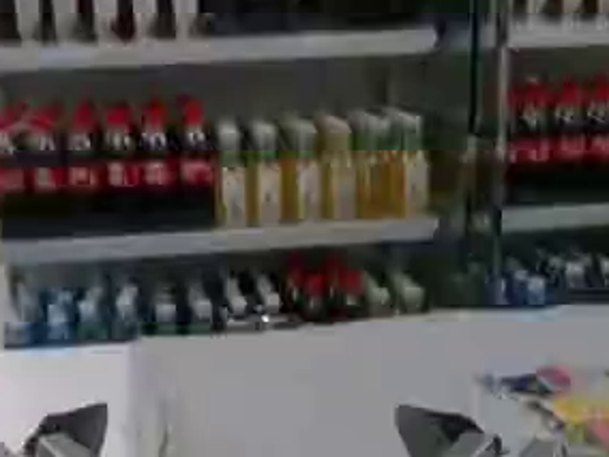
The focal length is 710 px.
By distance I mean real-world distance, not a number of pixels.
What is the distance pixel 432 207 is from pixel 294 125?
12.59 inches

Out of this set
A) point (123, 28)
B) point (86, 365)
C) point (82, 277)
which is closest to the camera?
point (86, 365)

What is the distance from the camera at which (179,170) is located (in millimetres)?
1342

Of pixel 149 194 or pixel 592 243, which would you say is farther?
pixel 592 243

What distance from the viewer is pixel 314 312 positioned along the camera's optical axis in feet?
4.67

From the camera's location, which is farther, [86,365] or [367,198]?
[367,198]

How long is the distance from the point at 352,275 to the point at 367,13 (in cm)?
52.0

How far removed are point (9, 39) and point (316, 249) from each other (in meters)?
0.77

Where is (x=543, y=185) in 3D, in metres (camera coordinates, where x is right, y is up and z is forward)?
(0.485, 0.087, 1.536)

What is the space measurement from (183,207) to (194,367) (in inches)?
33.22

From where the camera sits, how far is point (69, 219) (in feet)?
4.35

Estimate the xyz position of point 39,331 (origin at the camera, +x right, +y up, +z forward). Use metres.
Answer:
(-0.528, -0.205, 1.351)

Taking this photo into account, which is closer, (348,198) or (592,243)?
(348,198)

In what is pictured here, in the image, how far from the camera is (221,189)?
1368 millimetres

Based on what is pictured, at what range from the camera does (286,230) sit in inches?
53.99

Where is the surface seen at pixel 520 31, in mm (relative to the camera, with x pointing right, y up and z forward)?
(404, 375, 1418)

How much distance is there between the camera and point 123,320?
53.06 inches

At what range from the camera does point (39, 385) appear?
20.77 inches

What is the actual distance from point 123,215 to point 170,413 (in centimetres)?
91.3

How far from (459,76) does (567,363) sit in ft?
2.85

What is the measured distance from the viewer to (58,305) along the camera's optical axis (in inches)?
54.89

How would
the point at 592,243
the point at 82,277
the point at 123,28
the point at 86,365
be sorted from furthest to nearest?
the point at 592,243
the point at 82,277
the point at 123,28
the point at 86,365

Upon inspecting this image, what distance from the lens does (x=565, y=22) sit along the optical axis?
1.49 meters
